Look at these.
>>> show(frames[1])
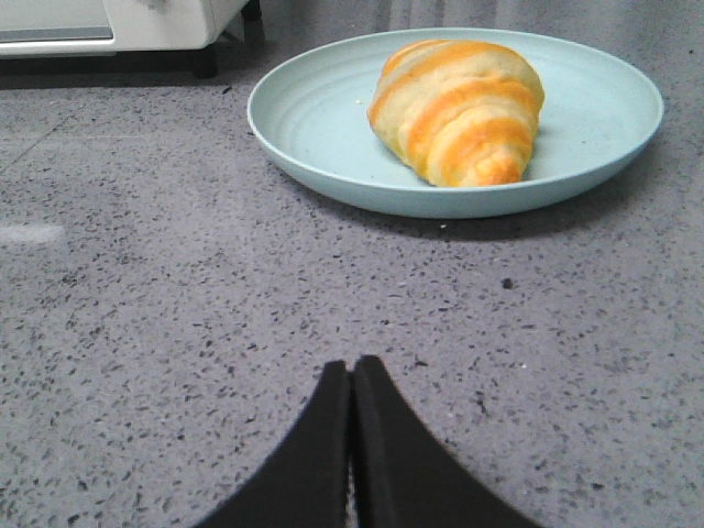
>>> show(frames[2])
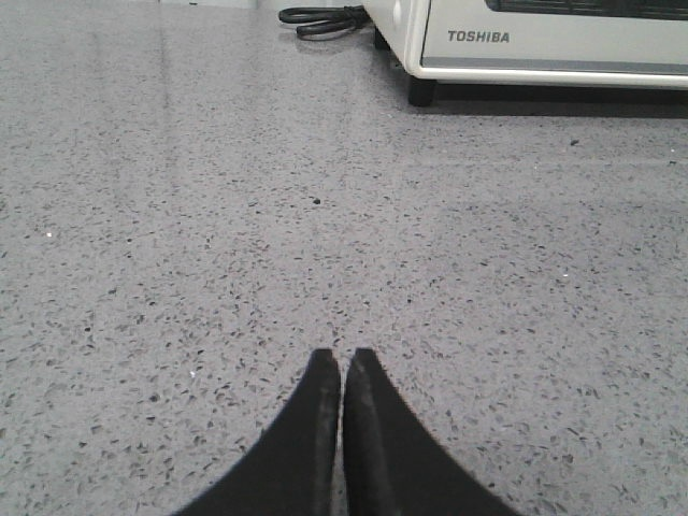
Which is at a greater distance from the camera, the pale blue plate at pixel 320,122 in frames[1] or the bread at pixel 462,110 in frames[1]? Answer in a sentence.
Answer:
Of the pale blue plate at pixel 320,122 in frames[1] and the bread at pixel 462,110 in frames[1], the one with the larger depth is the pale blue plate.
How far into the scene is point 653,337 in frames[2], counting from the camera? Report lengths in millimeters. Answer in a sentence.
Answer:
Along the camera's viewing axis, point 653,337 in frames[2] is 198 millimetres out.
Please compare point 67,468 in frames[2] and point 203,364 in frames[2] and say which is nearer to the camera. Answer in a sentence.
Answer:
Comparing point 67,468 in frames[2] with point 203,364 in frames[2], the nearer to the camera is point 67,468 in frames[2].
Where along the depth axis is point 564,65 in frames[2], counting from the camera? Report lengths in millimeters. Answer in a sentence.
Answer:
Point 564,65 in frames[2] sits 342 millimetres from the camera.
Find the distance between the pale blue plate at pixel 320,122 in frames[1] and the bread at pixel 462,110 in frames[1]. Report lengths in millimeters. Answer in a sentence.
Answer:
The bread at pixel 462,110 in frames[1] lies at a distance from the pale blue plate at pixel 320,122 in frames[1] of about 104 millimetres.
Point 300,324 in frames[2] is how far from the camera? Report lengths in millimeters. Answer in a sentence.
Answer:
Point 300,324 in frames[2] lies at roughly 191 millimetres from the camera.
